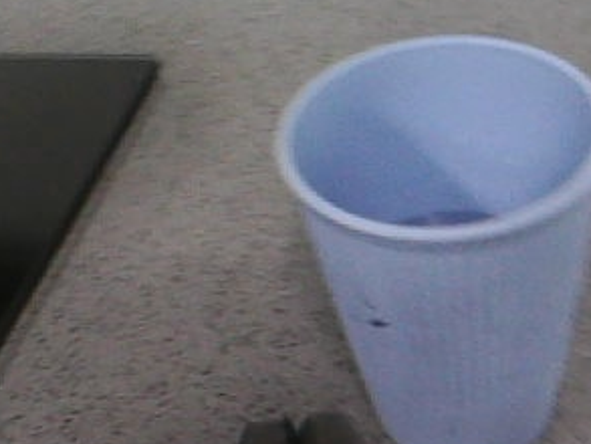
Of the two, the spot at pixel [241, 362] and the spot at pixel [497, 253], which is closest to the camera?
the spot at pixel [497, 253]
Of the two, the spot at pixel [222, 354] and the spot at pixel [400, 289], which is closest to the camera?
the spot at pixel [400, 289]
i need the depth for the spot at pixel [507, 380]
0.262 m
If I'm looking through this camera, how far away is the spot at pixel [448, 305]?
0.235 m
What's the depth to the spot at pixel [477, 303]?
0.234 m
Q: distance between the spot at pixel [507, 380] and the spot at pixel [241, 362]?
0.111 m
